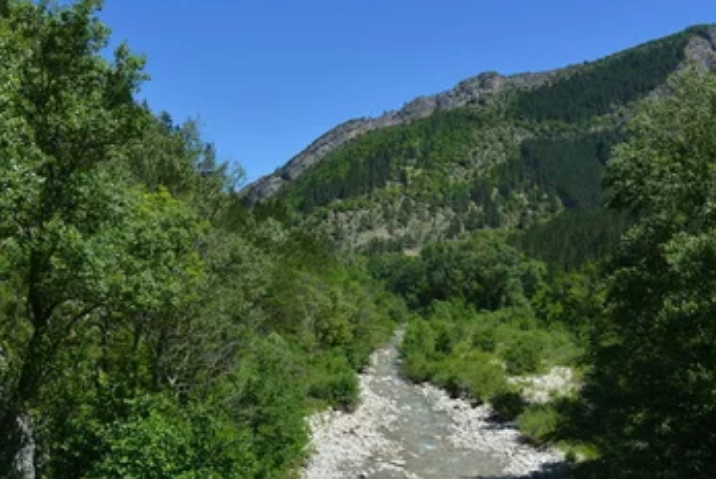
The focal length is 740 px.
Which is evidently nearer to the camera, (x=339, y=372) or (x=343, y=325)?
(x=339, y=372)

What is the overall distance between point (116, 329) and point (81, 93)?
8.20 metres

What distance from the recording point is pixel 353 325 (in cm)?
6324

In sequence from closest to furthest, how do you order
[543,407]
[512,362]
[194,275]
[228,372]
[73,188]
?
1. [73,188]
2. [194,275]
3. [228,372]
4. [543,407]
5. [512,362]

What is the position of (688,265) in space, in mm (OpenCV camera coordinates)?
(7815, 607, 18747)

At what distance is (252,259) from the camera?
30.3 metres

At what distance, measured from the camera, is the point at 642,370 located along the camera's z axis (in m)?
25.1

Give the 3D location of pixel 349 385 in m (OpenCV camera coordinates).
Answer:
(-0.62, 9.10, 46.57)

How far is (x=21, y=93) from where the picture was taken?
46.4 feet

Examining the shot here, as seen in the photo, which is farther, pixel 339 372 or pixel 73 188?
pixel 339 372

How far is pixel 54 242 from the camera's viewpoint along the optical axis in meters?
13.6

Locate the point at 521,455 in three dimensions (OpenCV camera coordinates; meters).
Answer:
(7.84, 10.55, 37.52)

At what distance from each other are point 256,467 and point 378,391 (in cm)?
3967

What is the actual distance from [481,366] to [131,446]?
150 feet

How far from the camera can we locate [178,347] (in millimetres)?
22973

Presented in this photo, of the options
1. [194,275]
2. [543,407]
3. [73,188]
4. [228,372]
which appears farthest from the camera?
[543,407]

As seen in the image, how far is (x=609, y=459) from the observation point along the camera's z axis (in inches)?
1069

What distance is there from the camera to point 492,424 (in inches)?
1762

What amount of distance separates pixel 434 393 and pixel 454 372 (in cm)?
221

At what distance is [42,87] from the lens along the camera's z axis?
1462 centimetres

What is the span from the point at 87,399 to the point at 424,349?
174 feet

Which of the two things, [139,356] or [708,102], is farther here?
[708,102]

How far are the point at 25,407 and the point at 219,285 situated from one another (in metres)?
10.2
